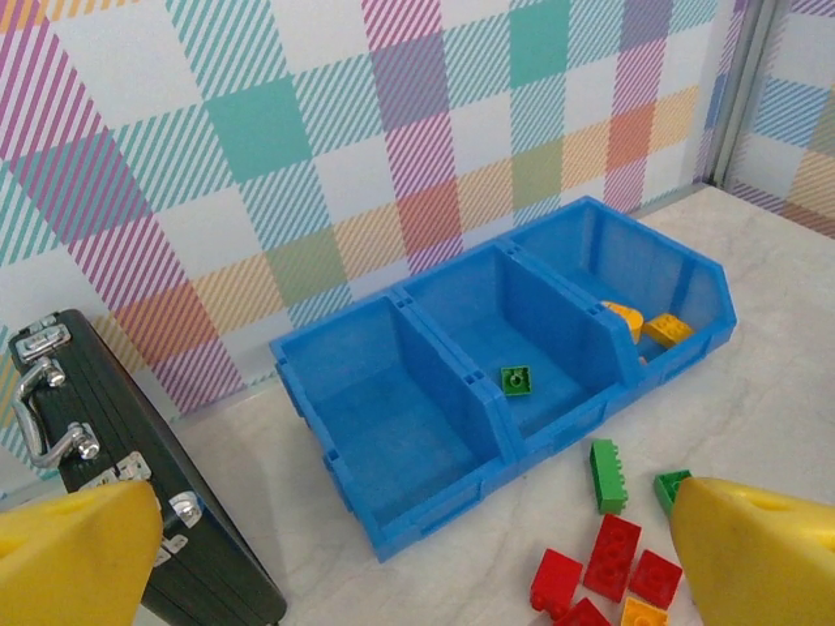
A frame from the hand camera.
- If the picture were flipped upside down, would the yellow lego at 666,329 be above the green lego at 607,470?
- No.
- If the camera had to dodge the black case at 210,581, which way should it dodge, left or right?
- Right.
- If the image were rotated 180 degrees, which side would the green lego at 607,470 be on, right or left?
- Left.
